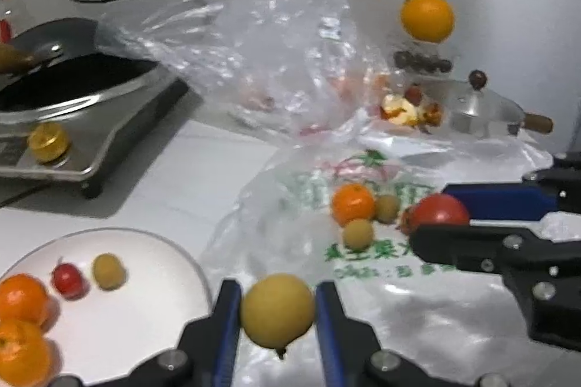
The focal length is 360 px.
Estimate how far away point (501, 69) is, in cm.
66.7
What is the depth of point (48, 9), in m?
0.606
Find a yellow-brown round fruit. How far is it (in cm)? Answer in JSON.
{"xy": [277, 318], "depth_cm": 10.7}
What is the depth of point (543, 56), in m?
0.631
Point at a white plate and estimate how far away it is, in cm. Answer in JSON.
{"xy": [154, 258], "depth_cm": 25.6}
